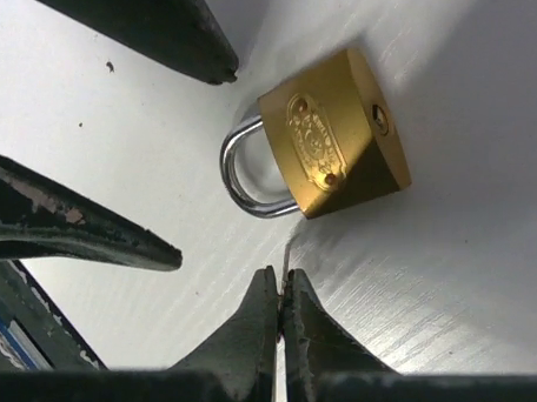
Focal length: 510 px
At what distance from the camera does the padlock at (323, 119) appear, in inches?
It's about 5.0 in away.
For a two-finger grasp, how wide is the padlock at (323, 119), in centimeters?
The padlock at (323, 119): about 3.6 cm.
